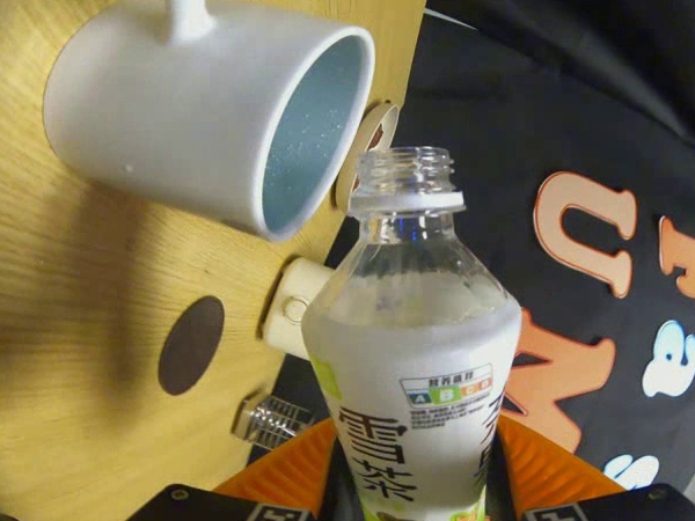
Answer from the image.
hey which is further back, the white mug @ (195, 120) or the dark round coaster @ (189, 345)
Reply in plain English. The dark round coaster is deeper.
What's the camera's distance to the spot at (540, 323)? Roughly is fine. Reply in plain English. It's 0.66 meters away.
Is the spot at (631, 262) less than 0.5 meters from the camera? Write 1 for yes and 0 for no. 0
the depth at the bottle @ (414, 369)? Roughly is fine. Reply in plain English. 0.08 meters.
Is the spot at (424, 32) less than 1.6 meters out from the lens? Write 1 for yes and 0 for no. 1
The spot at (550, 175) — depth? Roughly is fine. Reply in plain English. Approximately 0.75 meters.
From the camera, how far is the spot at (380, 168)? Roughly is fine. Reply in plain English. 0.09 meters from the camera.
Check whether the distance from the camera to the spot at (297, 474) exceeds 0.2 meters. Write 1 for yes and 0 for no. 0
